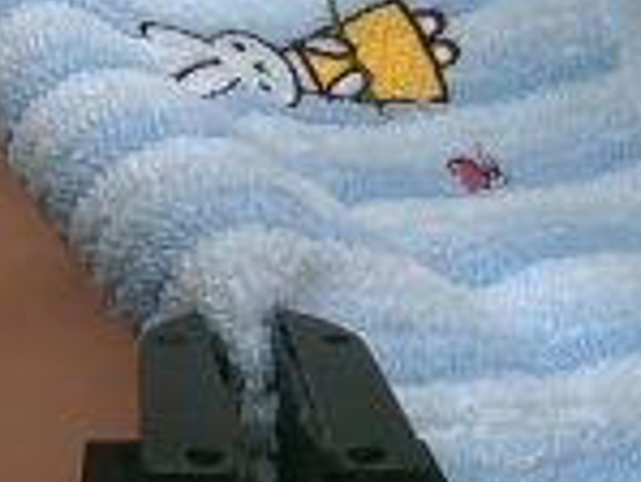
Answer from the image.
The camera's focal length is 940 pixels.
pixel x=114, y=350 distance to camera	24 cm
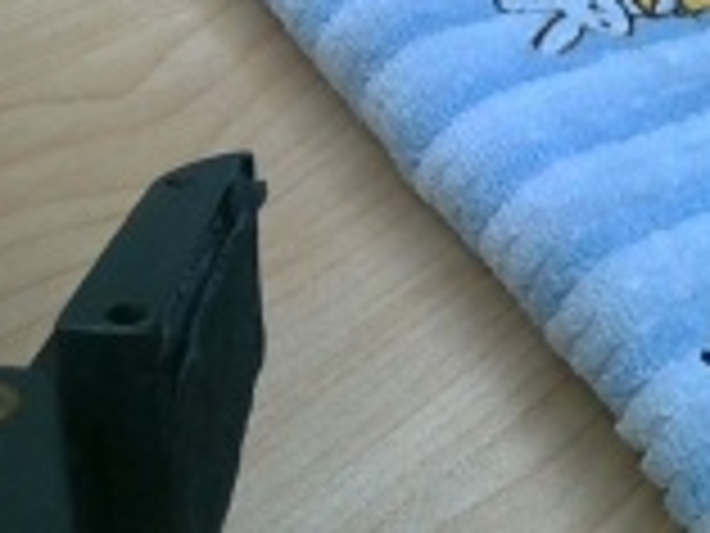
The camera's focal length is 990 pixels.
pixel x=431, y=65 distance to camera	18 cm
